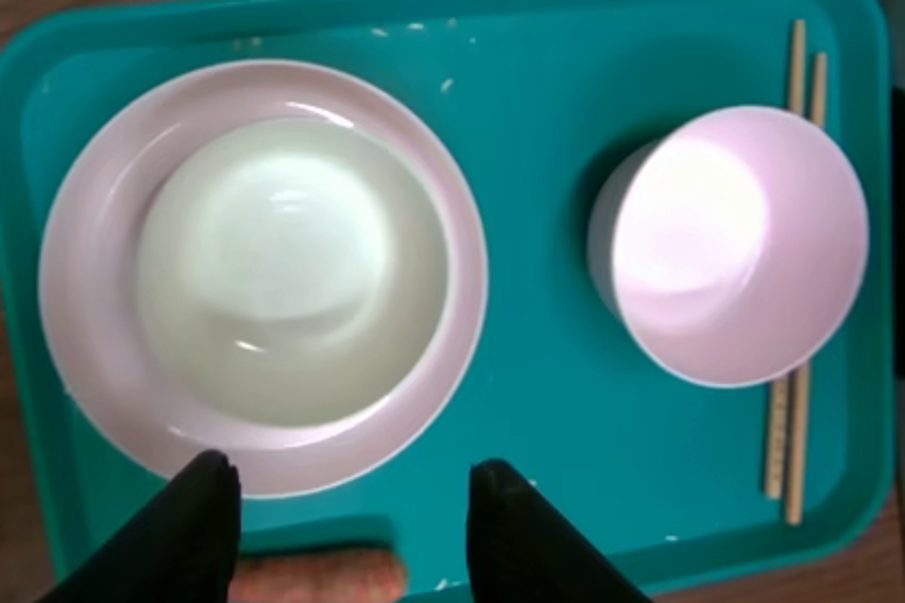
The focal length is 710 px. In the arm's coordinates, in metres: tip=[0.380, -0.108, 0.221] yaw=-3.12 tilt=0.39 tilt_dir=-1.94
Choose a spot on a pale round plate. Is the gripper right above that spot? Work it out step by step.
Pale round plate: at (148, 413)
Going straight down, the gripper lands at: (275, 268)
Gap right in the picture ≈ -0.054 m
Gap up in the picture ≈ -0.061 m
Picture right, in the arm's axes = (cos(yaw), sin(yaw)) = (cos(-3.12), sin(-3.12)) = (-1.000, -0.022)
Picture up, in the arm's axes = (-sin(yaw), cos(yaw)) = (0.022, -1.000)
Move = gap right × picture right + gap up × picture up = -0.054 × (-1.000, -0.022) + (-0.061) × (0.022, -1.000) = (0.053, 0.062) m
Target = tip + move = (0.380, -0.108) + (0.053, 0.062) = (0.433, -0.046) m
Length of the move = √(0.053² + 0.062²) = 0.082 m
Lined up (within 0.02 m)? 0.082 ≥ 0.02, so no
